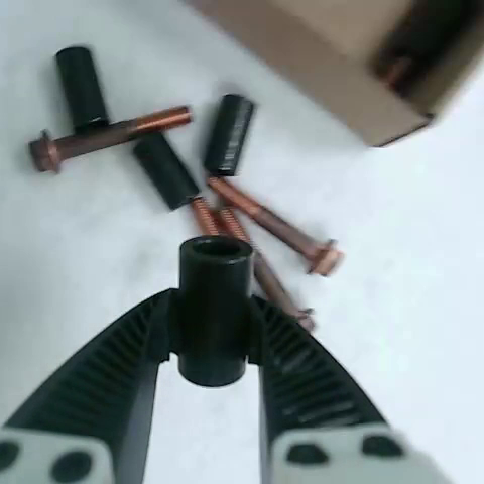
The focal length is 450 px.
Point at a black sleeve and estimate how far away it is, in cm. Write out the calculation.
Location: (215, 303)
Opposite edges: (212, 235), (212, 386)
Span in pixels = 386 − 235 = 151 px
Actual span ≈ 4.5 cm
Depth = focal length × actual span / span in pixels = 450 × 4.5 / 151 = 13.4 cm
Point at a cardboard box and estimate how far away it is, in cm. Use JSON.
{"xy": [299, 45], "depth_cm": 18.5}
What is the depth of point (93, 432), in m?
0.083
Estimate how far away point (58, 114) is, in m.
0.216
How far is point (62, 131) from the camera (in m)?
0.217
